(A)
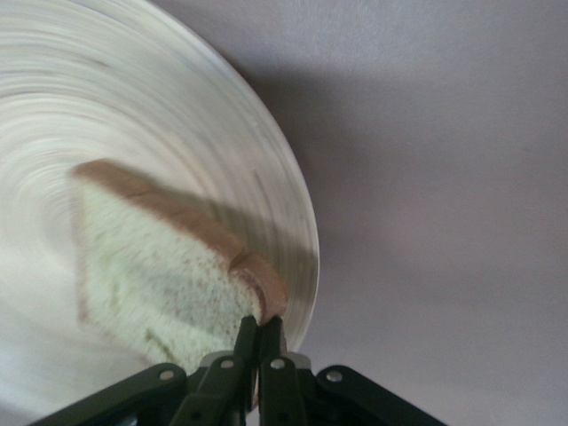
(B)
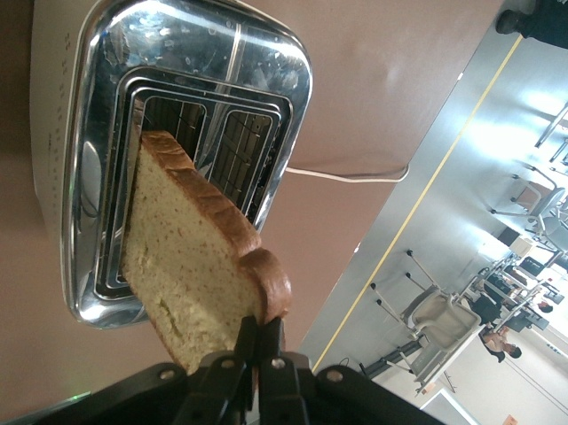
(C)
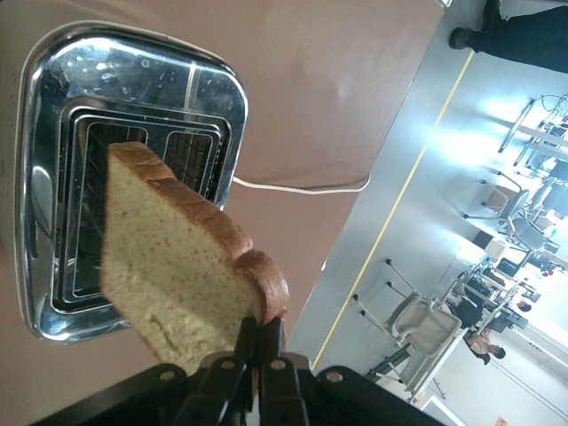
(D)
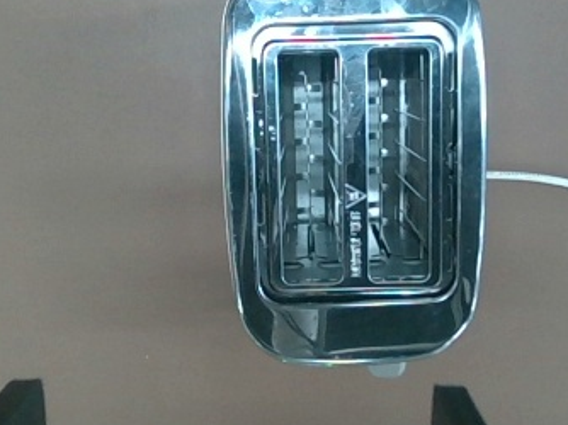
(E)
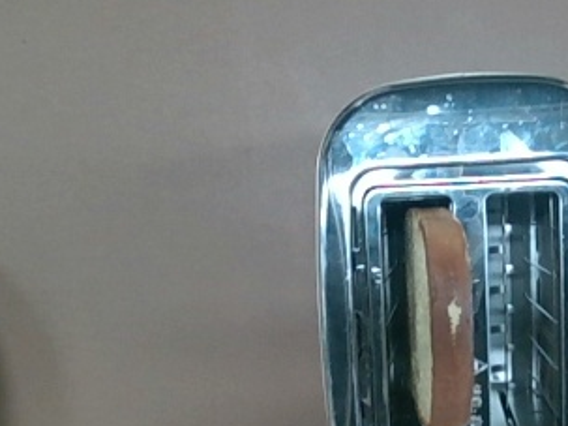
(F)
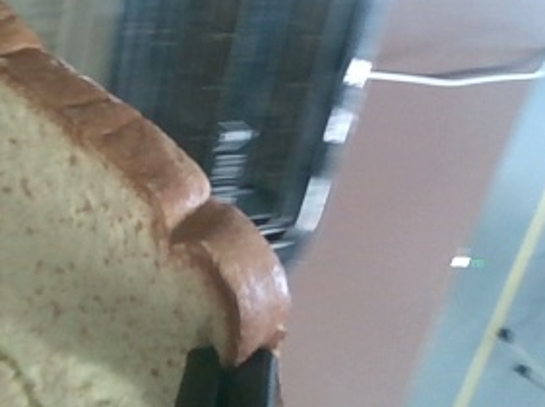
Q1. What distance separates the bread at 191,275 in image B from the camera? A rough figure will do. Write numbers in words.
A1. Eighteen centimetres.

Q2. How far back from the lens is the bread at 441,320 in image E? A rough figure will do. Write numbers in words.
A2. Thirty centimetres.

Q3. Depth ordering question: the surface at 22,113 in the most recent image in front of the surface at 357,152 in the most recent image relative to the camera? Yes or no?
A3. Yes.

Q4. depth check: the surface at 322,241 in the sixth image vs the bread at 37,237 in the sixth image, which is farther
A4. The surface at 322,241 in the sixth image.

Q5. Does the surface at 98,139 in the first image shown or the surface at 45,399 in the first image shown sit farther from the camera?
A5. The surface at 45,399 in the first image shown.

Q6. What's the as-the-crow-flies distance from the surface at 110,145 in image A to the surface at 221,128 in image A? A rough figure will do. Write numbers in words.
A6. Seven centimetres.

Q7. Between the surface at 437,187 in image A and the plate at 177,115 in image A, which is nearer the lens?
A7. The plate at 177,115 in image A.

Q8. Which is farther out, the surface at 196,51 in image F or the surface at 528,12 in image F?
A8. The surface at 528,12 in image F.

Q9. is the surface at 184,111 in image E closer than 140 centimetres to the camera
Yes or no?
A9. Yes.

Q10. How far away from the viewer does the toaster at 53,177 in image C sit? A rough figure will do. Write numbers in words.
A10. Twenty-one centimetres.

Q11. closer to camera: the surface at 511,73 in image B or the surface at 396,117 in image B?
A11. The surface at 396,117 in image B.

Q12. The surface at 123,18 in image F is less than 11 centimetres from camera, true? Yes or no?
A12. No.

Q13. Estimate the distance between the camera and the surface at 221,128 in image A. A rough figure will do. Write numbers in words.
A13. Eighteen centimetres.

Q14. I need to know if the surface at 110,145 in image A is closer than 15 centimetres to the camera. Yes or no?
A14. No.

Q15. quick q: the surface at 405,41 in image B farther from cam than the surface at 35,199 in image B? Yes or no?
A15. Yes.

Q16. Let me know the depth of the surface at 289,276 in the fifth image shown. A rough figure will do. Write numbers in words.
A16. Fifty-five centimetres.

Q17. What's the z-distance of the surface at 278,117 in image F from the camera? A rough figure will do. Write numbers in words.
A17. Thirty-five centimetres.

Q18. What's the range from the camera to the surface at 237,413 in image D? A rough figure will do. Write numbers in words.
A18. Sixty-two centimetres.

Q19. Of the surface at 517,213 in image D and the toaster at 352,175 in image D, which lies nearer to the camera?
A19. The toaster at 352,175 in image D.

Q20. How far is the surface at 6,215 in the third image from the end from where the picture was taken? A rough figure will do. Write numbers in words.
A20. Fifty-eight centimetres.

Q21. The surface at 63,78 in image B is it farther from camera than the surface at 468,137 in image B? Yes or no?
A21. No.

